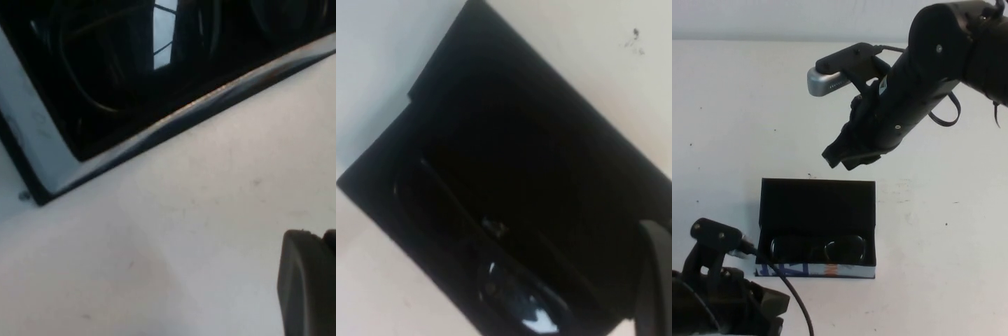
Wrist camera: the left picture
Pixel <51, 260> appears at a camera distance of 12.2 centimeters.
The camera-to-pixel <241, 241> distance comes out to 15.5 centimeters.
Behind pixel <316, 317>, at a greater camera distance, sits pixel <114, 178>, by 7.8 centimeters.
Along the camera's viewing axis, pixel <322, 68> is 20.3 centimeters out.
